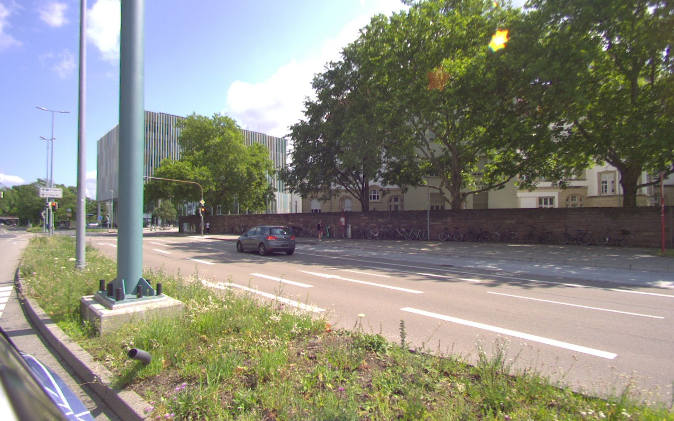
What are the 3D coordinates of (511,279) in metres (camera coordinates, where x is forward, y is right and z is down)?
(10.42, 5.34, 2.02)

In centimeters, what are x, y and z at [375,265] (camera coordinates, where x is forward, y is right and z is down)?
(1420, 175, 221)

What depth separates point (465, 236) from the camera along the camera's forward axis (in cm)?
2377

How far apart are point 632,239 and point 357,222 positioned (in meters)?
17.7

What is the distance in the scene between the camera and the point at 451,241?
971 inches

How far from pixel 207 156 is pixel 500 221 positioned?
33828 mm

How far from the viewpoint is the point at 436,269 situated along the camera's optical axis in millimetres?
12802

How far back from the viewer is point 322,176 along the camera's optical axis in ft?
98.6

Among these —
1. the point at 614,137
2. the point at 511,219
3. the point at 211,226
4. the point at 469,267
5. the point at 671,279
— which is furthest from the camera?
the point at 211,226

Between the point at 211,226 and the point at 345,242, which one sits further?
the point at 211,226

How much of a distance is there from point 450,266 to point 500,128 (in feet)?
30.2

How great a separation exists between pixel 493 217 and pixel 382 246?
7.69m

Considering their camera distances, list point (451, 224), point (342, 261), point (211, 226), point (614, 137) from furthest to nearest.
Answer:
point (211, 226) > point (451, 224) > point (614, 137) > point (342, 261)

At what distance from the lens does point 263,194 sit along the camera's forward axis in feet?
169

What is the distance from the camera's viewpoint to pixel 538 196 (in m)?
46.9

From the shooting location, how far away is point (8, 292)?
740 cm

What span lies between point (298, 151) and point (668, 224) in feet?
78.2

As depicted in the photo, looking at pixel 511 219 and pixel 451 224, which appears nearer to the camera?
pixel 511 219

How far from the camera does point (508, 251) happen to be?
17963mm

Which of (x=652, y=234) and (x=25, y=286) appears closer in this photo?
(x=25, y=286)

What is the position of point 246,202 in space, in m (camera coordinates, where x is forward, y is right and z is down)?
(51.58, -12.61, -0.97)

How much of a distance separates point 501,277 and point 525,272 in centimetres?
211

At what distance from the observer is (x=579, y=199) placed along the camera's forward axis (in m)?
46.0
